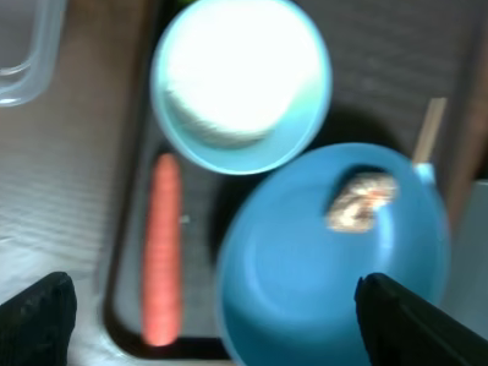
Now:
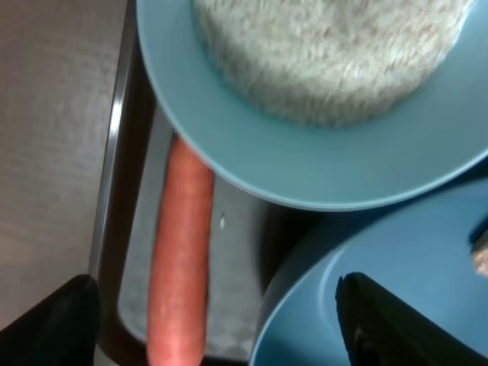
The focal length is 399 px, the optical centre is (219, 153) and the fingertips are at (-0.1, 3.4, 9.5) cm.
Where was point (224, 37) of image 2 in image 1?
[177, 107]
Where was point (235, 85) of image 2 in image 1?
[186, 127]
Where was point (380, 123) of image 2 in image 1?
[261, 142]
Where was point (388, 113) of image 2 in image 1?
[263, 138]
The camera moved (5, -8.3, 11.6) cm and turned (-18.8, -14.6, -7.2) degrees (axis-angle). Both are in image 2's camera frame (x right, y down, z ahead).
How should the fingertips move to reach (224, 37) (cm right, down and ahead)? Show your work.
In image 1: (177, 107)
Lens distortion: small
Without the rotation = (177, 107) rotated by (18.8, 14.6, 7.2) degrees = (297, -36)
Disparity in x = 297 - 224 = 73 px
Pixels from centre = 297 - 219 = 78 px
Depth = (focal length · move right - pixels from centre · move ahead) / disparity = (399 · 5 - 78 · 11.6) / 73 = (1995 - 904.8) / 73 = 1090.2 / 73 = 14.9 cm
Right of the camera = (x - centre x) · depth / focal length = (224 - 219) · 14.9 / 399 = 0.2 cm
Down from the camera = (y - centre y) · depth / focal length = (37 - 153) · 14.9 / 399 = -4.3 cm
Offset = (right, down, depth) - fingertips = (0.2, -4.3, 14.9) - (-0.1, 3.4, 9.5) = (0.3, -7.7, 5.4) cm
Would the fingertips close on that exact spot? no
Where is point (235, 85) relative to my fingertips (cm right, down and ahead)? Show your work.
In image 1: (186, 127)
Lens distortion: small
Without the rotation = (186, 127) rotated by (18.8, 14.6, 7.2) degrees = (303, -12)
Disparity in y = -12 - 85 = -97 px
Pixels from centre = -12 - 153 = -165 px
Depth = (focal length · move down - pixels from centre · move ahead) / disparity = (399 · (-8.3) - (-165) · 11.6) / (-97) = (-3311.7 - (-1914)) / (-97) = -1397.7 / (-97) = 14.4 cm
Right of the camera = (x - centre x) · depth / focal length = (235 - 219) · 14.4 / 399 = 0.6 cm
Down from the camera = (y - centre y) · depth / focal length = (85 - 153) · 14.4 / 399 = -2.5 cm
Offset = (right, down, depth) - fingertips = (0.6, -2.5, 14.4) - (-0.1, 3.4, 9.5) = (0.7, -5.9, 4.9) cm
Would the fingertips close on that exact spot? no
